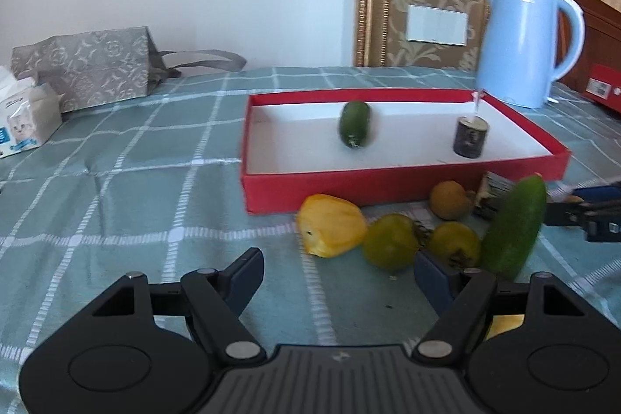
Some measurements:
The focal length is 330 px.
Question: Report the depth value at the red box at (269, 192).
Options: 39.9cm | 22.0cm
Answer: 22.0cm

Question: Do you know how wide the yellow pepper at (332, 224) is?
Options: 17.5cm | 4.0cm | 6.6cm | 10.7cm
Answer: 4.0cm

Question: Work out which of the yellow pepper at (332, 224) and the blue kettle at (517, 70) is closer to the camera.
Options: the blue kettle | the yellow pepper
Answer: the yellow pepper

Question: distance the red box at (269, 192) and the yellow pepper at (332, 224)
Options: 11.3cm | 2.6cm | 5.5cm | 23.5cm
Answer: 5.5cm

